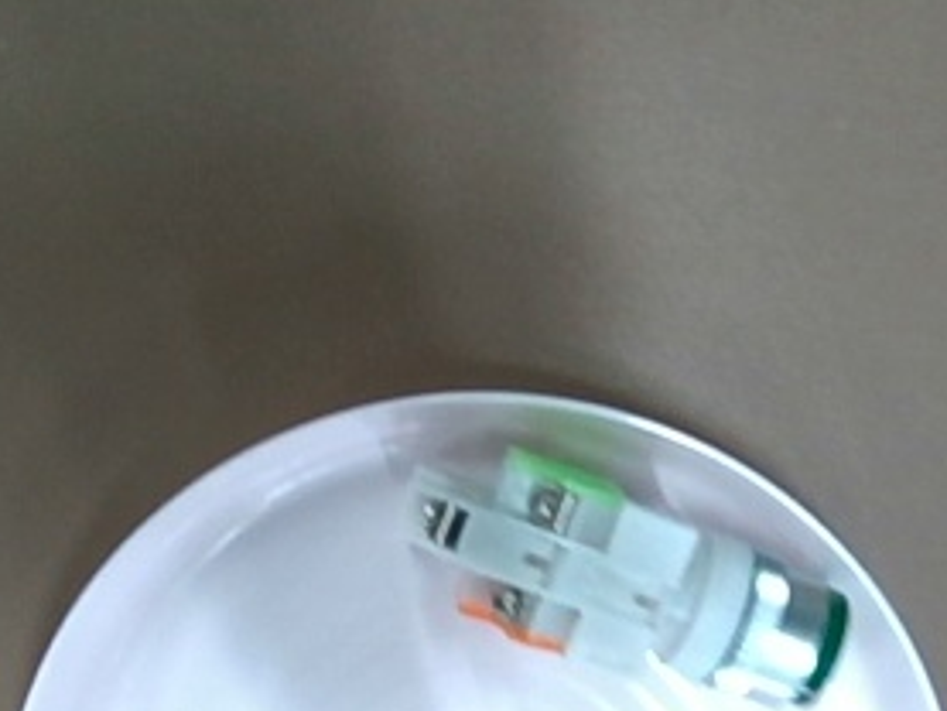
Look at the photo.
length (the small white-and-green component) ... 79 mm
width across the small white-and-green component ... 27 mm
